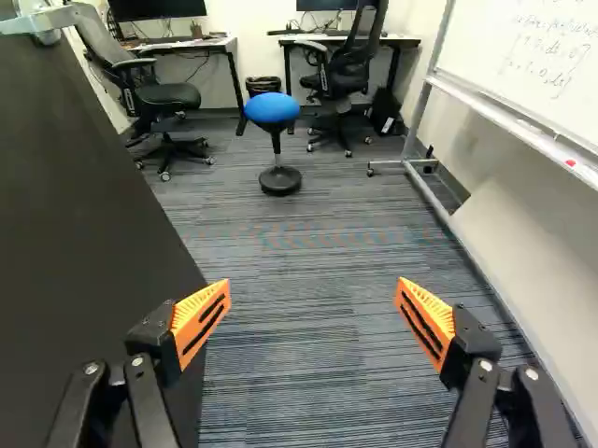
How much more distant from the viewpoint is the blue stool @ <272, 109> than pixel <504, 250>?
0.19 m

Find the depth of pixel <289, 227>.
1.40 m

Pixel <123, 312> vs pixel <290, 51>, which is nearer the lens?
Pixel <123, 312>

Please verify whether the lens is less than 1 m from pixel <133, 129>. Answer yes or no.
No

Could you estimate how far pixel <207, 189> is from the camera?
1.69 m

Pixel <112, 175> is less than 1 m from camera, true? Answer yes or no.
Yes

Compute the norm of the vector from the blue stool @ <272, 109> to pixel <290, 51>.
1.48 m

